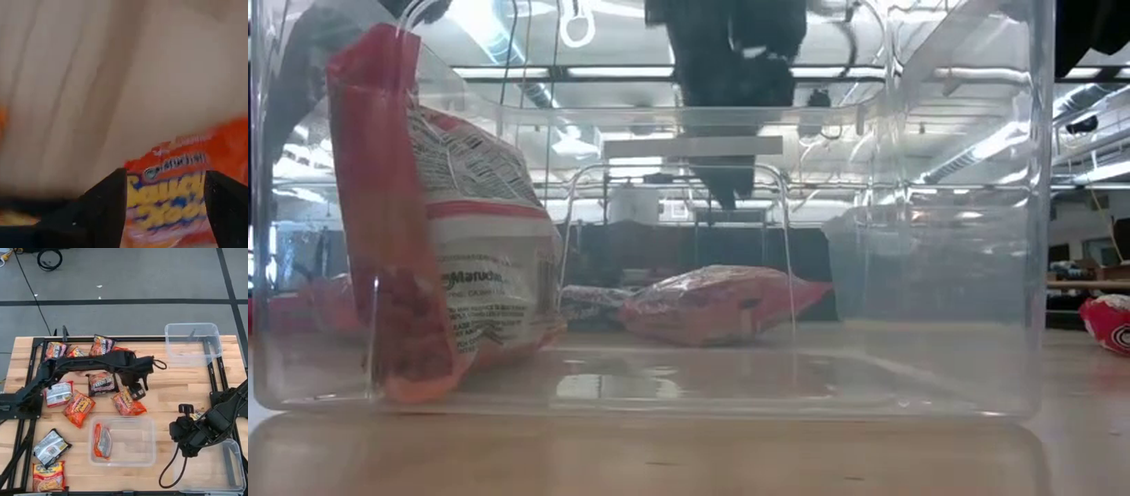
Would you say the orange packet @ (182, 191) is less than 6 cm from the gripper's fingertips? no
